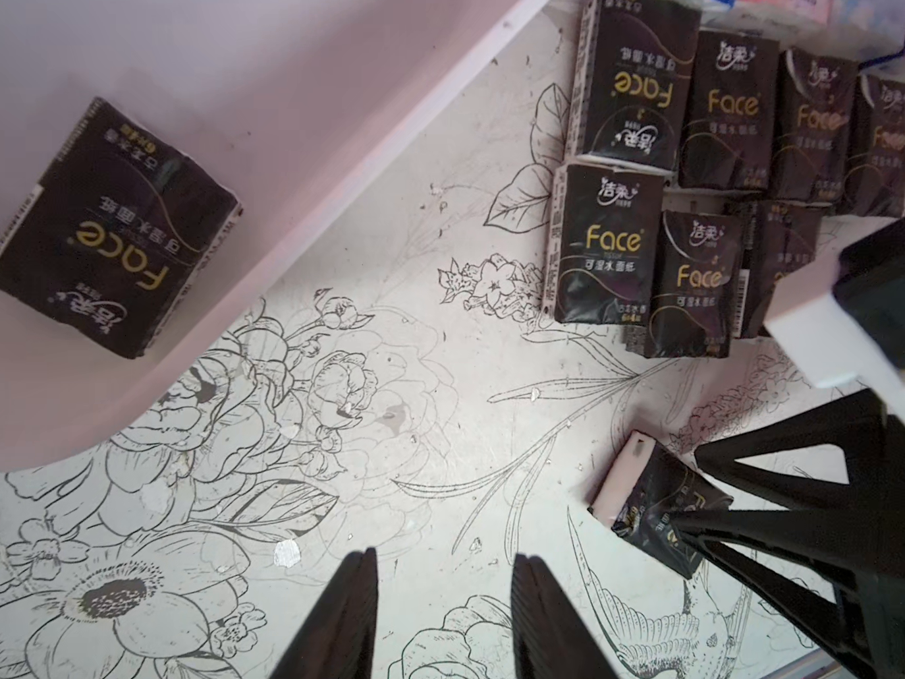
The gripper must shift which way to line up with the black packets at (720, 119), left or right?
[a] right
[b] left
a
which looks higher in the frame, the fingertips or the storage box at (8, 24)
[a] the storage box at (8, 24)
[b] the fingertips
a
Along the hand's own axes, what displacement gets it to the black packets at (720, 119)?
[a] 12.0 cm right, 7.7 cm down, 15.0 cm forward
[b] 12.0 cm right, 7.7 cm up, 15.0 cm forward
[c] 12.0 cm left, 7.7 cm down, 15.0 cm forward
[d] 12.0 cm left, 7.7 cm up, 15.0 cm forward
b
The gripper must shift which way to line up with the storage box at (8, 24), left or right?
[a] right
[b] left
b
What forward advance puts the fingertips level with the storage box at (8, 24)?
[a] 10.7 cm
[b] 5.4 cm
a
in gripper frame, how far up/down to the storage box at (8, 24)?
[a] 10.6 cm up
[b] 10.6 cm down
a
